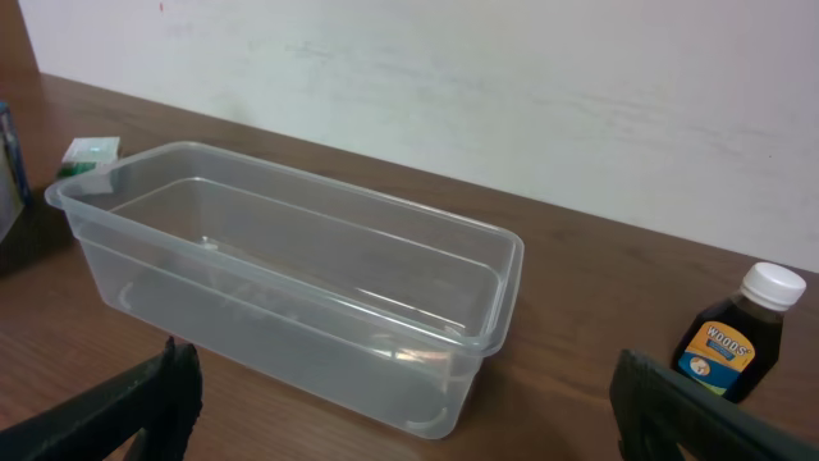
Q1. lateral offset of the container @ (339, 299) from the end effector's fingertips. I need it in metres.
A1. 0.037 metres to the left

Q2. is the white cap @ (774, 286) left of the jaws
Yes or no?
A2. No

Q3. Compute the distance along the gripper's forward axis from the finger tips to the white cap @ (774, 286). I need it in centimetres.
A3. About 15.7 centimetres

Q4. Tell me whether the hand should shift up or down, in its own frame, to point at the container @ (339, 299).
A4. Down

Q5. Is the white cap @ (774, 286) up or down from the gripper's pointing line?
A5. Down

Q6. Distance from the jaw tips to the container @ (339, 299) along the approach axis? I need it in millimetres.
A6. About 118 millimetres

